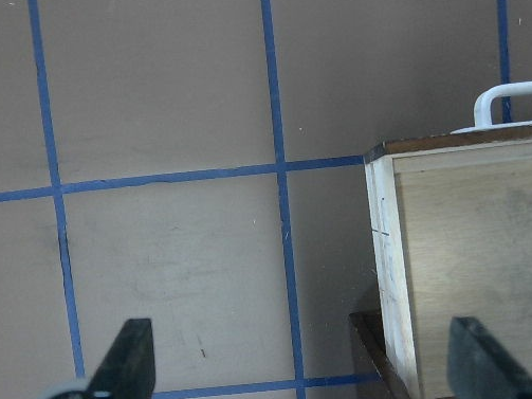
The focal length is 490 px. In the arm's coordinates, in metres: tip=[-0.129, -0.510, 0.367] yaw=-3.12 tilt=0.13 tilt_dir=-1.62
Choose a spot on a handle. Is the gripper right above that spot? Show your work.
Handle: at (502, 88)
Where the gripper would land: (281, 214)
Gap right in the picture ≈ 0.162 m
Gap up in the picture ≈ 0.106 m
Picture right, in the arm's axes = (cos(yaw), sin(yaw)) = (cos(-3.12), sin(-3.12)) = (-1.000, -0.022)
Picture up, in the arm's axes = (-sin(yaw), cos(yaw)) = (0.022, -1.000)
Move = gap right · picture right + gap up · picture up = 0.162 · (-1.000, -0.022) + 0.106 · (0.022, -1.000) = (-0.160, -0.110) m
Goal = tip + move = (-0.129, -0.510) + (-0.160, -0.110) = (-0.289, -0.620) m
Distance to move = √((-0.160)² + (-0.110)²) = 0.194 m
Lined up (within 0.02 m)? 0.194 ≥ 0.02, so no
